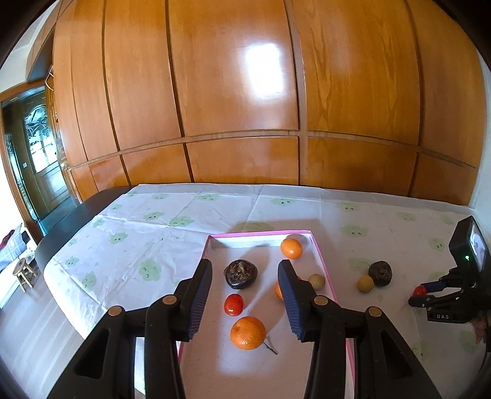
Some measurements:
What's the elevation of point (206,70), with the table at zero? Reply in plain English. Relative to the table, the height of point (206,70) is 368 mm.
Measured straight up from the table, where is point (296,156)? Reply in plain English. Relative to the table, the height of point (296,156) is 85 mm.
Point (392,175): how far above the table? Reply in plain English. Measured up from the table, point (392,175) is at 56 mm.
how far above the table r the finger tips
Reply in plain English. The tool tip's height over the table is 141 mm.
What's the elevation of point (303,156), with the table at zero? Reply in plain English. Point (303,156) is 84 mm above the table.
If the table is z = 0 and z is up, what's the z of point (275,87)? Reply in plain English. Measured up from the table, point (275,87) is at 285 mm.
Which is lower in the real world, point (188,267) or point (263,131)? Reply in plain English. The one that's lower is point (188,267).
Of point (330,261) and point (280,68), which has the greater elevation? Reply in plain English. Of point (330,261) and point (280,68), point (280,68) is higher.
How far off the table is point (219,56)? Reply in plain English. Point (219,56) is 402 mm above the table.
